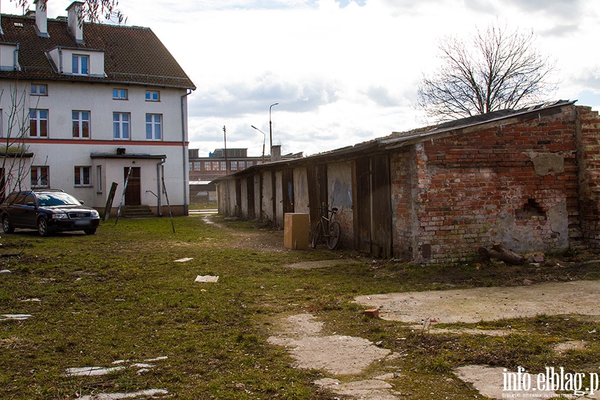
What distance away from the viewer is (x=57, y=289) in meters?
8.84

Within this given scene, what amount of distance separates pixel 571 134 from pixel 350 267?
5.24 m

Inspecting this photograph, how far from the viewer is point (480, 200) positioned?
35.7 feet

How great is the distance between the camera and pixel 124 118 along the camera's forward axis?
106ft

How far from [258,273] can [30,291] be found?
3.98 metres

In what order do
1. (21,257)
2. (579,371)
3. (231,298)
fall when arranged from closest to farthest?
(579,371) → (231,298) → (21,257)

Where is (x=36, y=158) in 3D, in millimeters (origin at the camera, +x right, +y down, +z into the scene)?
(-14076, -2209, 29660)

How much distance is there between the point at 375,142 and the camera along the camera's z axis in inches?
448

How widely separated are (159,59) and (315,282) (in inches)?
1106

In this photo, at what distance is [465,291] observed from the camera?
851 cm

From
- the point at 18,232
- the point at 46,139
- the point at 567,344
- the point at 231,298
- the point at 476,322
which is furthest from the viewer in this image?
the point at 46,139

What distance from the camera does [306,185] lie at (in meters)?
18.2

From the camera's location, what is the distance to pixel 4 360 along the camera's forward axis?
508 cm

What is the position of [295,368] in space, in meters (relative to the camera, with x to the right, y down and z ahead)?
(-0.04, 1.50, 4.94)

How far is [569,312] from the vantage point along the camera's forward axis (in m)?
6.71

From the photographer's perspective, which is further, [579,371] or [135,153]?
[135,153]

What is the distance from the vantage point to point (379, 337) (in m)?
5.92

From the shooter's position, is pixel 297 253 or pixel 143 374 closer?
pixel 143 374

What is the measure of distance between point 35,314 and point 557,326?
6.29 m

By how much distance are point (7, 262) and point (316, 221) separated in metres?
8.48

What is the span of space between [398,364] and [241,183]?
24645 millimetres

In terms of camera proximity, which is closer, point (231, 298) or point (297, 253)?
point (231, 298)

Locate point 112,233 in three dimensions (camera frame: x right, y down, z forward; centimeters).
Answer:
(-688, 124, 2043)
